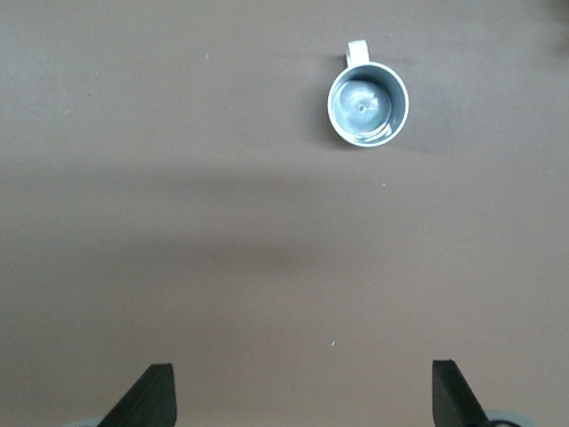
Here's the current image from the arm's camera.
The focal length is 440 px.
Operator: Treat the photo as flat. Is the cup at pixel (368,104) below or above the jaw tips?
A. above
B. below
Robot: A
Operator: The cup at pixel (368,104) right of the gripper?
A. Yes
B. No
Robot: A
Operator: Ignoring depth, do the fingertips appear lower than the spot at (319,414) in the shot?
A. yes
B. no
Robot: B
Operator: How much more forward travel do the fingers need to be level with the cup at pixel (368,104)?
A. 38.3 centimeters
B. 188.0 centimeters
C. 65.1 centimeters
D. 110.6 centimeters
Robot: A
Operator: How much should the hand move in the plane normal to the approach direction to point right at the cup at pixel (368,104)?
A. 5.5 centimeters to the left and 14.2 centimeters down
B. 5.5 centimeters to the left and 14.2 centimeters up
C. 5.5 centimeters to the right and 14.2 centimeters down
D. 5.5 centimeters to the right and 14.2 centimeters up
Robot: D
